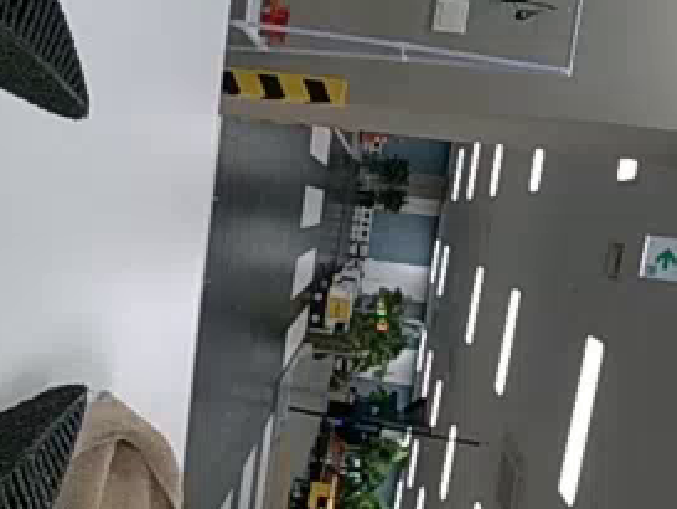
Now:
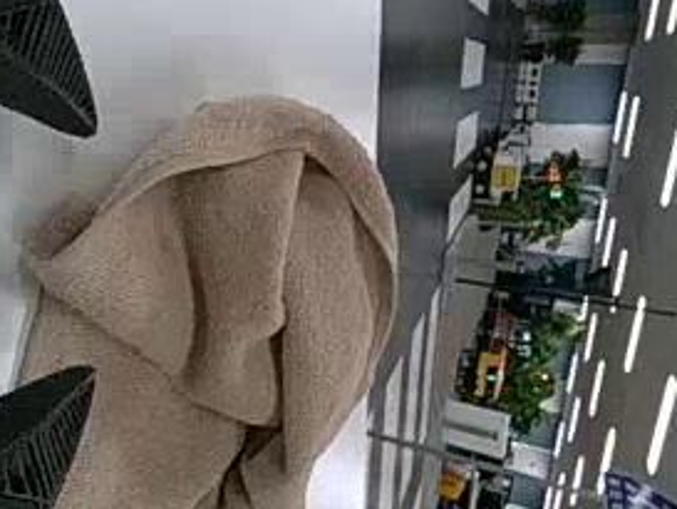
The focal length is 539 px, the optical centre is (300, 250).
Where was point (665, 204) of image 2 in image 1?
[469, 343]
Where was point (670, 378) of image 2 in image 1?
[476, 504]
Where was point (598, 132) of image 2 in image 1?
[418, 272]
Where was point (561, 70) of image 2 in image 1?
[389, 216]
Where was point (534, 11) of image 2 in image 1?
[367, 163]
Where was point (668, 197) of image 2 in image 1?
[471, 337]
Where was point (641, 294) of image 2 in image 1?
[452, 423]
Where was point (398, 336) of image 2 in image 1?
[227, 473]
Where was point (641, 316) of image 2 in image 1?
[452, 445]
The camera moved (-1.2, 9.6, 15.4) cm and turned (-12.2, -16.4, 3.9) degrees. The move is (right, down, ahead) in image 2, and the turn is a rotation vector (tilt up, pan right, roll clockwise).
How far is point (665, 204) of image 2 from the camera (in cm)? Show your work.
Same point in image 1: (469, 343)
Lens distortion: small
Without the rotation = (469, 343) rotated by (12.2, 16.4, -3.9) degrees = (661, 213)
Disparity in y = 213 - 204 = 9 px, too small to triangulate
Depth by eye ≈ 744.6 cm
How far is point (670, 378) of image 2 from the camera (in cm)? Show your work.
Same point in image 1: (476, 504)
Lens distortion: small
Without the rotation = (476, 504) rotated by (12.2, 16.4, -3.9) degrees = (663, 382)
Disparity in x = 663 - 670 = -7 px, too small to triangulate
Depth by eye ≈ 614.4 cm
